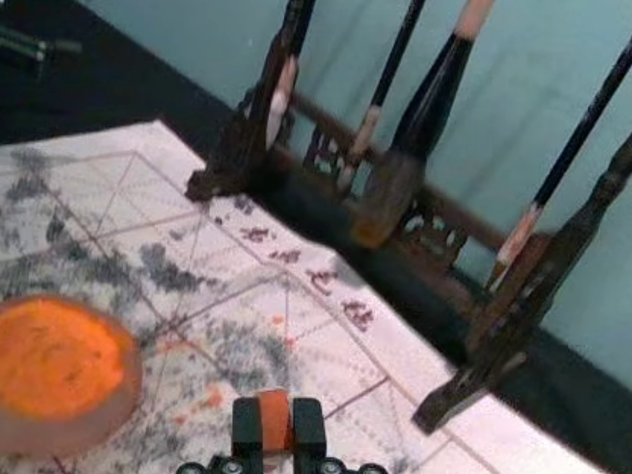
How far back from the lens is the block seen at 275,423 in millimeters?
The depth is 154 millimeters.
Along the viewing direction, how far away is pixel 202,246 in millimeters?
437 millimeters or so.
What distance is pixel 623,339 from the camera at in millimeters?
It's about 450 millimeters away.
